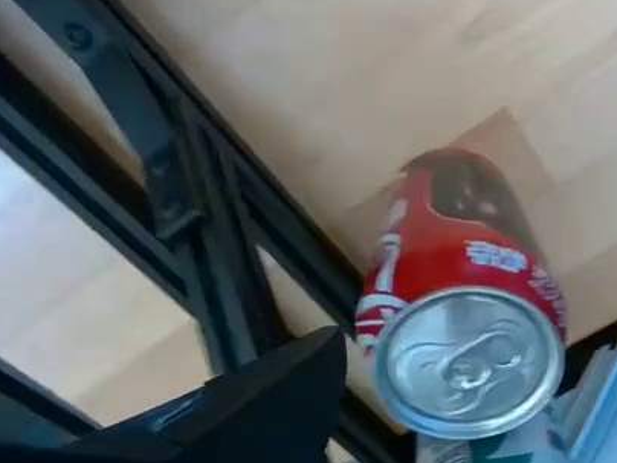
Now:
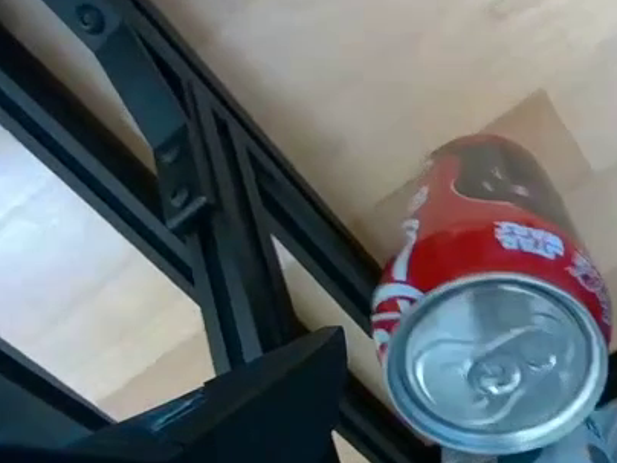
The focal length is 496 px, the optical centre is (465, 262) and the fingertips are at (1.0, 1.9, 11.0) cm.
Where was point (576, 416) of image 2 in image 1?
[536, 405]
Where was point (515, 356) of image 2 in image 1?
[484, 356]
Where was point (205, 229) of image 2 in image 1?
[196, 241]
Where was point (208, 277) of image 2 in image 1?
[201, 286]
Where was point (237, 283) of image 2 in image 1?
[230, 292]
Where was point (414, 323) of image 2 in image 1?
[397, 328]
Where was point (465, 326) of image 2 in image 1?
[441, 331]
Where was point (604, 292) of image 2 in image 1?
[560, 299]
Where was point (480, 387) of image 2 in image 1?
[453, 383]
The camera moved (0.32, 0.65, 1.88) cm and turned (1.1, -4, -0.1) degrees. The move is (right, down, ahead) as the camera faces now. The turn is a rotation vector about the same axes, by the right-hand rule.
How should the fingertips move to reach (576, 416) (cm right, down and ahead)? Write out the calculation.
Match in image 1: (536, 405)
Lens distortion: small
Corrected for the turn = (536, 405) rotated by (-1.1, 4, 0.1) degrees = (572, 417)
Disparity in x = 572 - 576 = -4 px, too small to triangulate
Estimated depth ≈ 13.1 cm
Right of the camera = (x - centre x) * depth / focal length = (576 - 465) * 13.1 / 496 = 2.9 cm
Down from the camera = (y - centre y) * depth / focal length = (416 - 262) * 13.1 / 496 = 4.1 cm
Offset = (right, down, depth) - fingertips = (2.9, 4.1, 13.1) - (1.0, 1.9, 11.0) = (1.9, 2.2, 2.1) cm
Is that point where the fingertips would close? no
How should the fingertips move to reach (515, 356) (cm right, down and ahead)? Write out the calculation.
Match in image 1: (484, 356)
Lens distortion: small
Corrected for the turn = (484, 356) rotated by (-1.1, 4, 0.1) degrees = (519, 366)
Disparity in y = 366 - 356 = 10 px
Pixels from centre = 366 - 262 = 104 px
Depth = (focal length * move down - pixels from centre * move ahead) / disparity = (496 * 0.65 - 104 * 1.88) / 10 = (322.4 - 195.52) / 10 = 126.88 / 10 = 12.7 cm
Right of the camera = (x - centre x) * depth / focal length = (515 - 465) * 12.7 / 496 = 1.3 cm
Down from the camera = (y - centre y) * depth / focal length = (356 - 262) * 12.7 / 496 = 2.4 cm
Offset = (right, down, depth) - fingertips = (1.3, 2.4, 12.7) - (1.0, 1.9, 11.0) = (0.3, 0.5, 1.7) cm
Is that point where the fingertips would close? maybe
